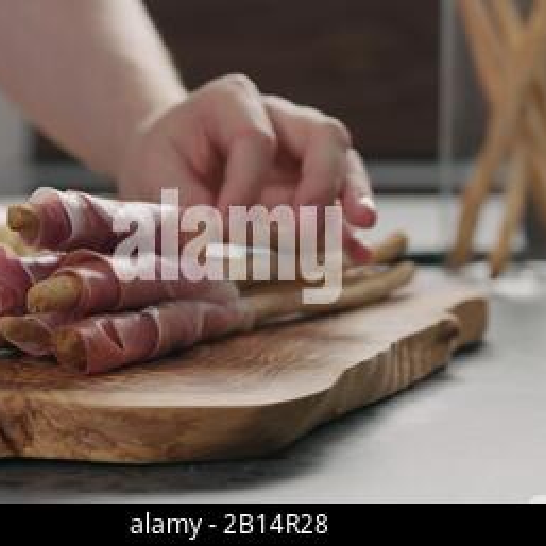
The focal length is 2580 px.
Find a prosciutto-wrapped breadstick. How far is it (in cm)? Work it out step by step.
Position in the image: (117, 294)
Edge pixels: (28, 294), (402, 251)
Size in pixels = sqrt((402 - 28)**2 + (294 - 251)**2) = 376 px
Actual size ~ 15.5 cm
Depth = focal length * actual size / size in pixels = 2580 * 15.5 / 376 = 106.4 cm
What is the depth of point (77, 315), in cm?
107.1
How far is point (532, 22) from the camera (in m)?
1.484
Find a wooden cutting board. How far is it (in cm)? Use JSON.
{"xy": [134, 400], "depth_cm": 100.5}
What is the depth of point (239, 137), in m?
1.228
